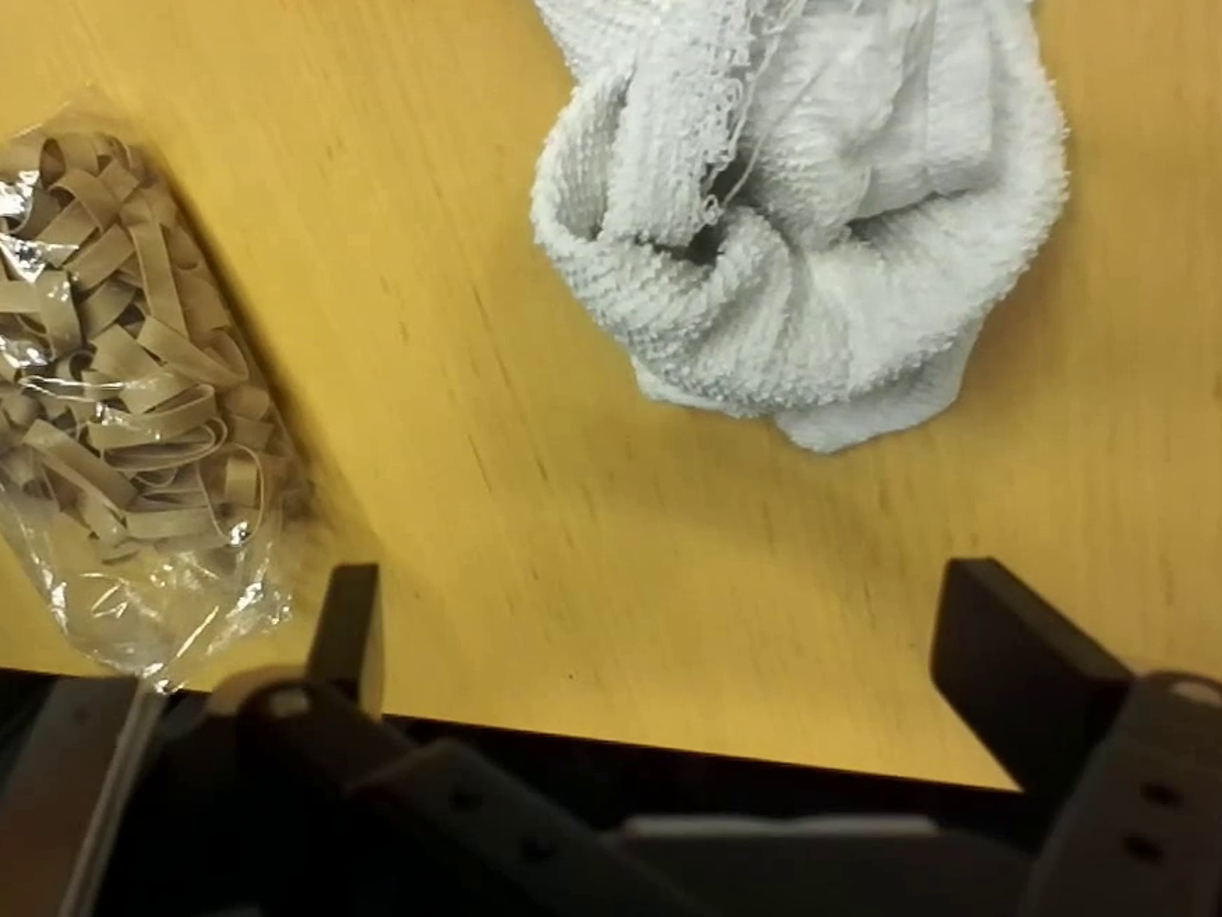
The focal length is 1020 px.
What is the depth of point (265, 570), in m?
0.461
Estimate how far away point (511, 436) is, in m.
0.439
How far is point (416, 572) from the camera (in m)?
0.522
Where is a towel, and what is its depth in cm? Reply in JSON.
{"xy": [800, 182], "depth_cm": 26.0}
